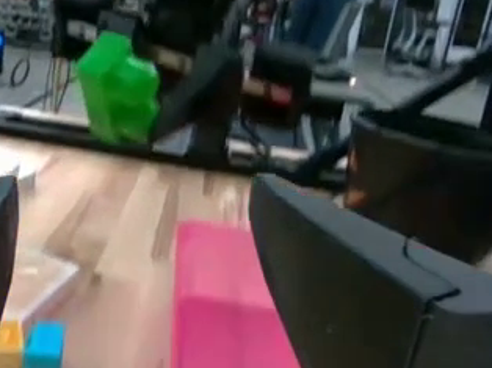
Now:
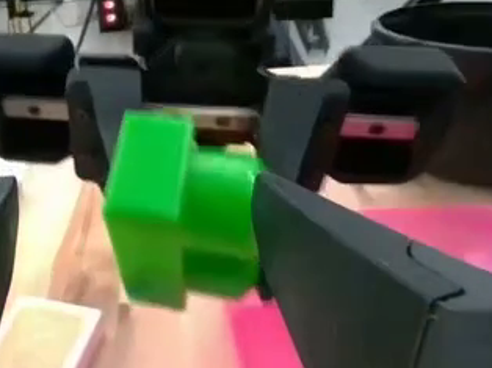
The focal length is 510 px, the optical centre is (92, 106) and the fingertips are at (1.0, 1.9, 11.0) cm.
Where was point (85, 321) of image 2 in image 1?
[64, 270]
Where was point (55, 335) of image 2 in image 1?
[37, 273]
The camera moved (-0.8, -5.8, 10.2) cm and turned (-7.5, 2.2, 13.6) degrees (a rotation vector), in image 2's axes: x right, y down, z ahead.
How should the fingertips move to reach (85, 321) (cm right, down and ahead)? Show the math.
Same point in image 1: (64, 270)
Lens distortion: small
Without the rotation = (64, 270) rotated by (7.5, -2.2, -13.6) degrees = (76, 204)
Parallax in y = 204 - 321 = -117 px
Pixels from centre = 204 - 106 = 98 px
Depth = (focal length * move down - pixels from centre * move ahead) / parallax = (510 * (-5.8) - 98 * 10.2) / (-117) = (-2958 - 999.6) / (-117) = -3957.6 / (-117) = 33.8 cm
Right of the camera: about -0.5 cm
Down from the camera: about 14.4 cm
From the fingertips = (right, down, depth) - fingertips = (-0.5, 14.4, 33.8) - (1.0, 1.9, 11.0) = (-1.5, 12.5, 22.8) cm
Between the fingers? no
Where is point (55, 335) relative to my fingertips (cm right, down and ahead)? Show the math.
Same point in image 1: (37, 273)
Lens distortion: small
Without the rotation = (37, 273) rotated by (7.5, -2.2, -13.6) degrees = (51, 213)
Parallax in y = 213 - 335 = -122 px
Pixels from centre = 213 - 106 = 107 px
Depth = (focal length * move down - pixels from centre * move ahead) / parallax = (510 * (-5.8) - 107 * 10.2) / (-122) = (-2958 - 1091.4) / (-122) = -4049.4 / (-122) = 33.2 cm
Right of the camera: about -2.4 cm
Down from the camera: about 15.1 cm
From the fingertips = (right, down, depth) - fingertips = (-2.4, 15.1, 33.2) - (1.0, 1.9, 11.0) = (-3.4, 13.2, 22.2) cm
Between the fingers? no
